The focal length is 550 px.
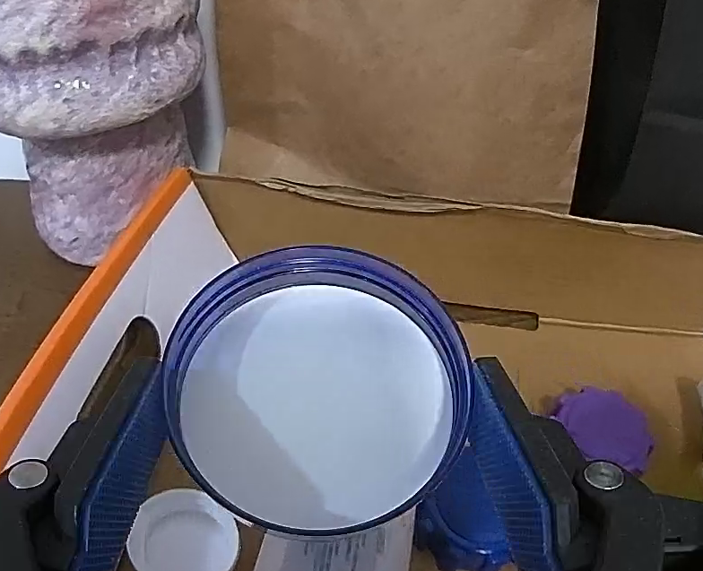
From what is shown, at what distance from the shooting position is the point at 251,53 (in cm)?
27.0

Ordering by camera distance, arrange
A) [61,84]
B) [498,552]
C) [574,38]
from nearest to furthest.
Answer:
1. [498,552]
2. [61,84]
3. [574,38]

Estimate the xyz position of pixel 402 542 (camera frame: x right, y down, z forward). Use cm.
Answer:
(1.4, 6.9, 13.6)

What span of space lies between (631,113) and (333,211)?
150mm

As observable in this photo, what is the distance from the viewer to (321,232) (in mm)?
270

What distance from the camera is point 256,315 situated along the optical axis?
0.432ft

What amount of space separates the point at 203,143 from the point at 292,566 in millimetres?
280

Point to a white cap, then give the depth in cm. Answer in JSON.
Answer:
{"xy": [184, 539], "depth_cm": 17.7}

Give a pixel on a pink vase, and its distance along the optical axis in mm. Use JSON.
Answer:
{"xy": [76, 38], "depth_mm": 198}

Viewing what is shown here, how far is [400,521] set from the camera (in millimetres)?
141

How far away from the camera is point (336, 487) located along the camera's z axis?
4.52 inches

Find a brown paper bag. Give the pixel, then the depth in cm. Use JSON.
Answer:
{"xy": [403, 2], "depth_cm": 23.5}

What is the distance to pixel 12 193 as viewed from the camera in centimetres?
35.5

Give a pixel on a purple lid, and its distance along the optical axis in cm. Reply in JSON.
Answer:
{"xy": [600, 428], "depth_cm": 21.5}

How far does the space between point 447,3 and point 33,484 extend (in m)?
0.248

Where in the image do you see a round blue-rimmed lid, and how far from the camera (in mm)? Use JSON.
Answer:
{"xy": [313, 387], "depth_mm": 125}

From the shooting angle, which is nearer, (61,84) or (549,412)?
(61,84)

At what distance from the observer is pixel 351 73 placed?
10.26 inches

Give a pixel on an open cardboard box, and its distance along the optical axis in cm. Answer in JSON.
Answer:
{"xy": [497, 239], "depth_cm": 25.8}

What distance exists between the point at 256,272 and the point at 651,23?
0.201 m

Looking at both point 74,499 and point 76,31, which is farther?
point 76,31

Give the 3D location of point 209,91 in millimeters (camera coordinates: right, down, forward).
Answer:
(-87, -118, 317)

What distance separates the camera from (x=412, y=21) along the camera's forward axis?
240mm
